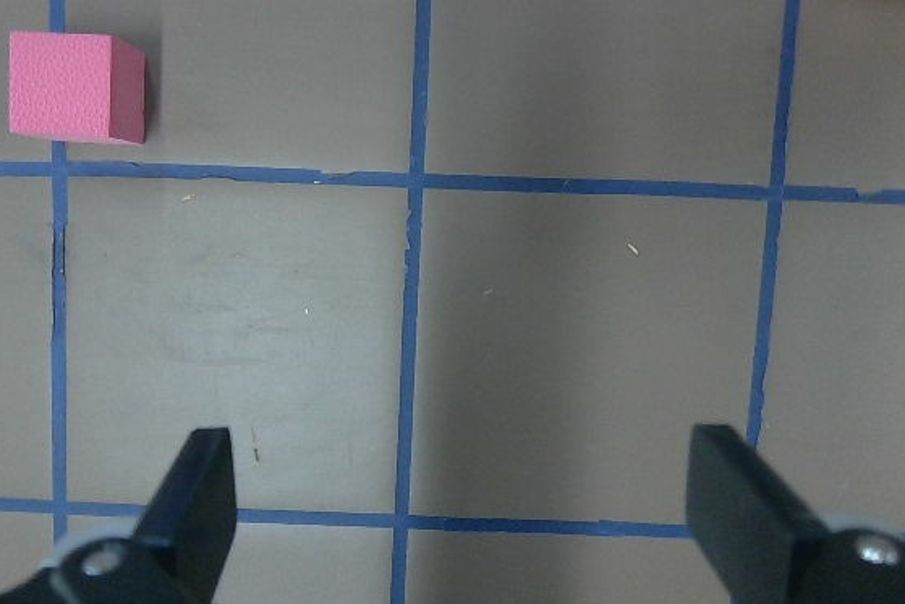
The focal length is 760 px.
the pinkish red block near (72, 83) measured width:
8.1 cm
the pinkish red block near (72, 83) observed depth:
44.4 cm
